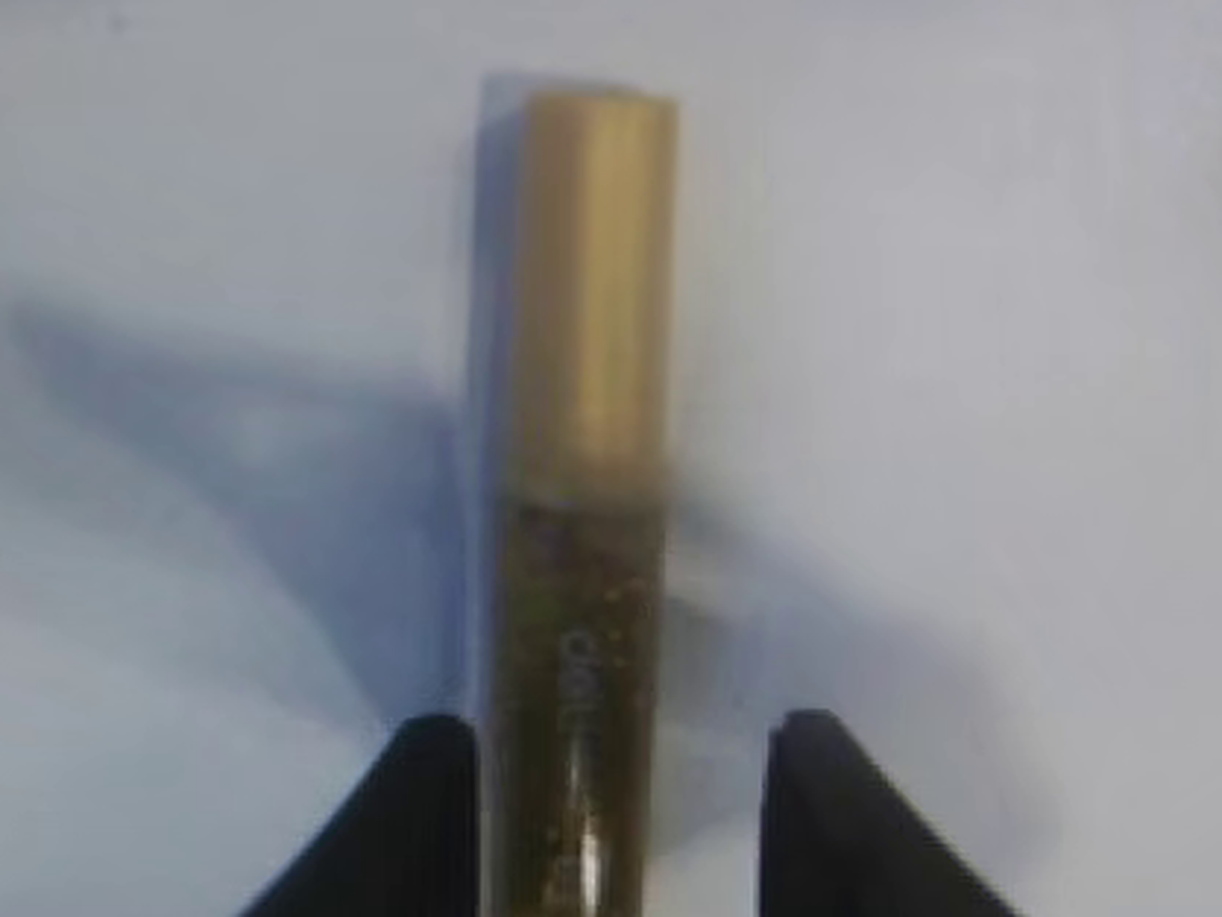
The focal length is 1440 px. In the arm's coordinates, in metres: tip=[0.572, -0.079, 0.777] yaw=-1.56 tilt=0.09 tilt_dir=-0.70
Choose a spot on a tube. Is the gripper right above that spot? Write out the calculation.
Tube: pixel (581, 540)
Going straight down, the gripper lands at: (623, 814)
Error right in the picture ≈ -0.004 m
Error up in the picture ≈ 0.025 m
Picture right, in the arm's axes = (cos(yaw), sin(yaw)) = (cos(-1.56), sin(-1.56)) = (0.011, -1.000)
Picture up, in the arm's axes = (-sin(yaw), cos(yaw)) = (1.000, 0.011)
Move = error right × picture right + error up × picture up = -0.004 × (0.011, -1.000) + 0.025 × (1.000, 0.011) = (0.025, 0.004) m
Goal = tip + move = (0.572, -0.079) + (0.025, 0.004) = (0.597, -0.075) m
Length of the move = √(0.025² + 0.004²) = 0.025 m
Lined up (within 0.02 m)? 0.025 ≥ 0.02, so no
